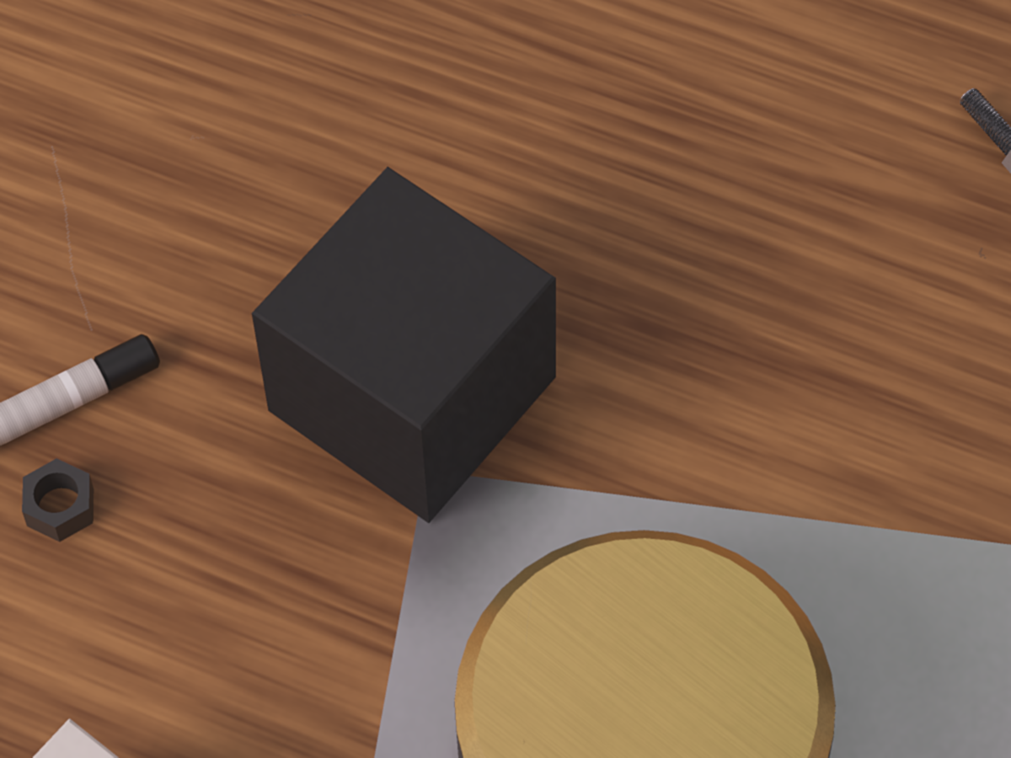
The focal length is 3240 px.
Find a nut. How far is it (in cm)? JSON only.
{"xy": [52, 481], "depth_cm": 78.4}
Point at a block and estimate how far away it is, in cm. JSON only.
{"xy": [408, 343], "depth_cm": 74.6}
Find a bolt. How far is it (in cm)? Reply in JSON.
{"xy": [989, 121], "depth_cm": 82.6}
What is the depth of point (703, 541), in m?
0.74
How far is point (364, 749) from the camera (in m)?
0.75
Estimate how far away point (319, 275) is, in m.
0.76
